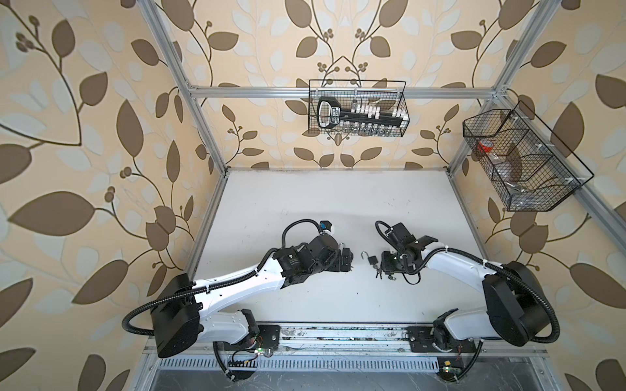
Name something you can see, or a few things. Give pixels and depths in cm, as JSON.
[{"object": "aluminium frame horizontal bar", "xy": [195, 92], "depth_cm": 92.9}, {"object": "aluminium base rail", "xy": [302, 348], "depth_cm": 73.9}, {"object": "red item in basket", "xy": [484, 144], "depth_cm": 88.8}, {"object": "black socket holder tool", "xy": [370, 119], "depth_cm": 83.6}]
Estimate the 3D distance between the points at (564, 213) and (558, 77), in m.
0.399
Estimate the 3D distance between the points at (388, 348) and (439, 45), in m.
1.009
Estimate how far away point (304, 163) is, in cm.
124.2
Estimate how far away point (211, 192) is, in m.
1.197
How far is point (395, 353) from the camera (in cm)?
73.4
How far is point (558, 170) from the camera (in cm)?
66.2
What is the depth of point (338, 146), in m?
1.152
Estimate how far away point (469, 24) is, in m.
0.779
